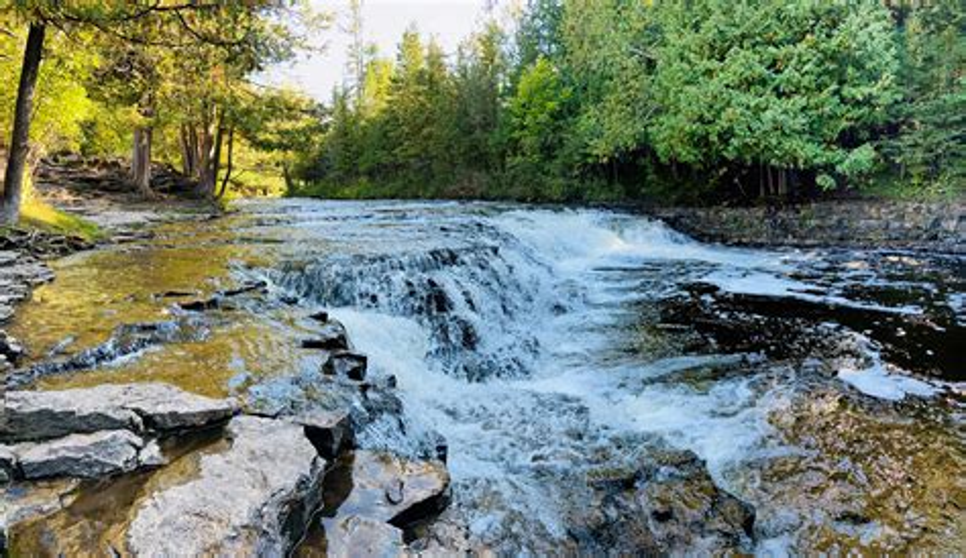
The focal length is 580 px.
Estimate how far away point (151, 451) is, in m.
3.079
